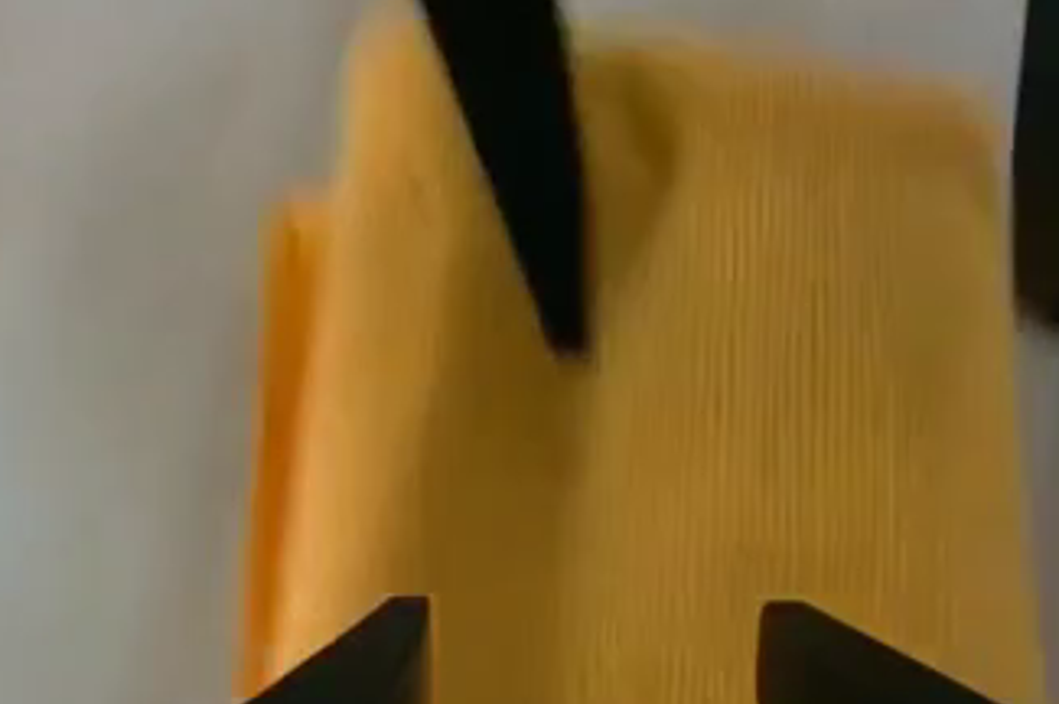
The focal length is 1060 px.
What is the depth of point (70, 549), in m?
0.170
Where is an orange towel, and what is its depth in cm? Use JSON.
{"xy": [770, 454], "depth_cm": 13.4}
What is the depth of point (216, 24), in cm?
18.6
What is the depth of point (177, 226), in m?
0.179
